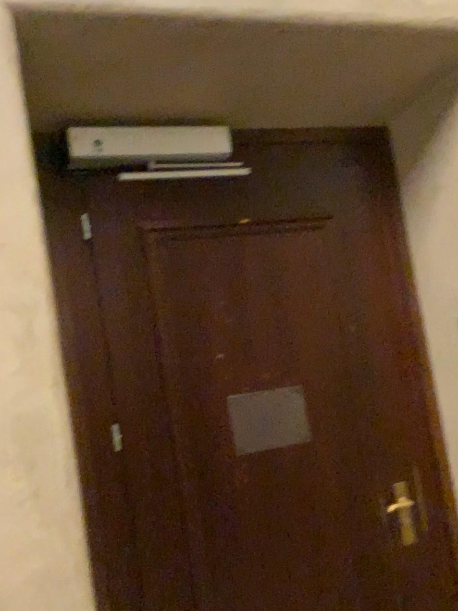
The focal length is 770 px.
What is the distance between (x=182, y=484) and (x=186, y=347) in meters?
0.49

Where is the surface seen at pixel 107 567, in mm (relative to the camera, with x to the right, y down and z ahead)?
(-415, 894, 2625)

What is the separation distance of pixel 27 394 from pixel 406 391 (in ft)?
5.37

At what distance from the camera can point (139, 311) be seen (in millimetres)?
2780

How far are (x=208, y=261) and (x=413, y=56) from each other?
1.05m

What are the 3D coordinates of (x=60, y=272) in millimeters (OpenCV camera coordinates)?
(-586, -115, 2729)

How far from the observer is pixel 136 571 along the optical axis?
2647 mm

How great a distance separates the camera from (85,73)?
250 cm

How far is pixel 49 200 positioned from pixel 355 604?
6.14 ft

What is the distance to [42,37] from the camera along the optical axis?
7.54ft

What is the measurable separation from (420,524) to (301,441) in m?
0.62

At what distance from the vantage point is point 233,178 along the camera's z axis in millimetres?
2976

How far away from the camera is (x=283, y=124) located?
3.05 meters

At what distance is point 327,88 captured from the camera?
9.45ft

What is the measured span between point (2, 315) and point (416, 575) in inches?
76.1

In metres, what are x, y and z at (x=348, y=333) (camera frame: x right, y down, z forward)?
(0.47, 0.11, 3.03)

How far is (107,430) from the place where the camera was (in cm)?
270

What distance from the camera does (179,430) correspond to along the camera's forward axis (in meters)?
2.76
